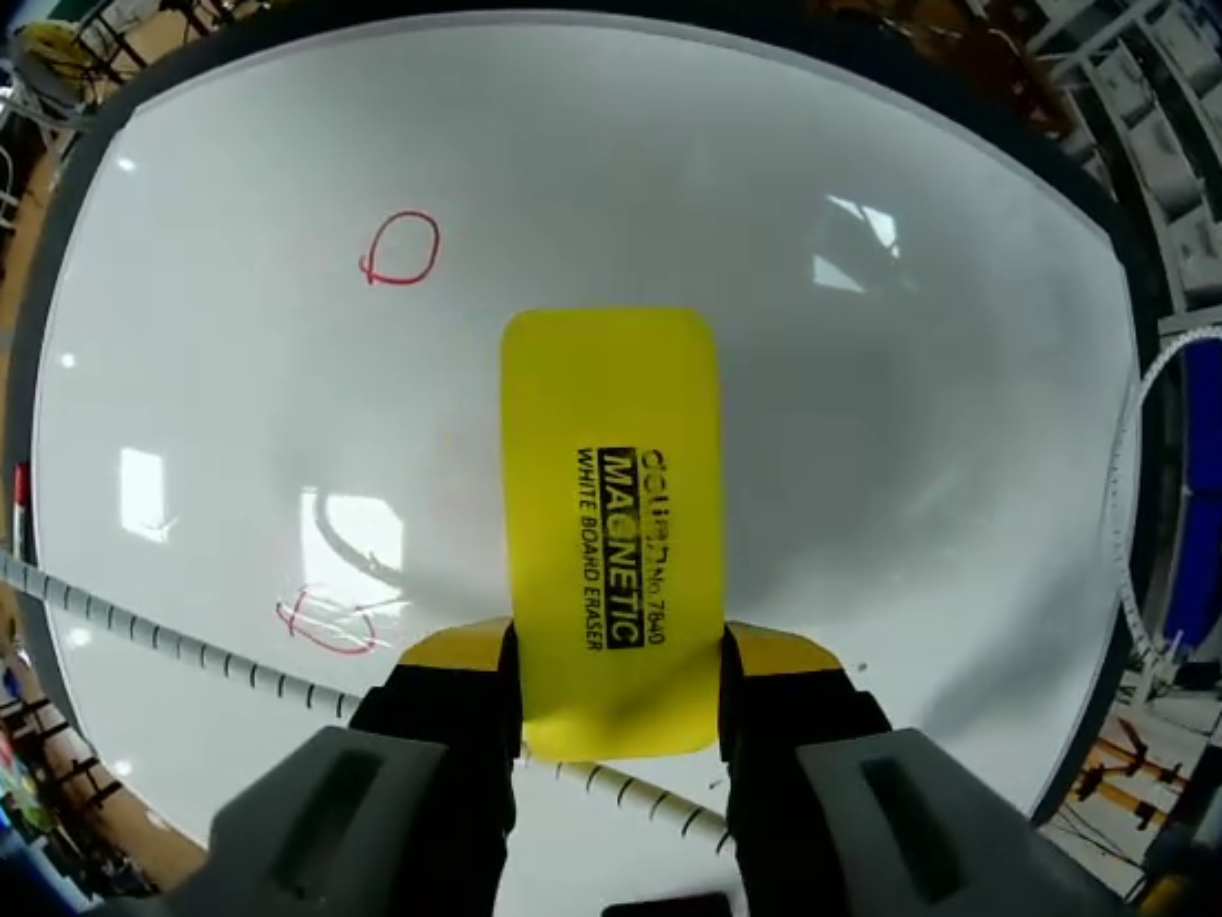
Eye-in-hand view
the yellow eraser located at 612,426 width (real)	44 millimetres
the yellow eraser located at 612,426 distance from viewpoint	95 millimetres
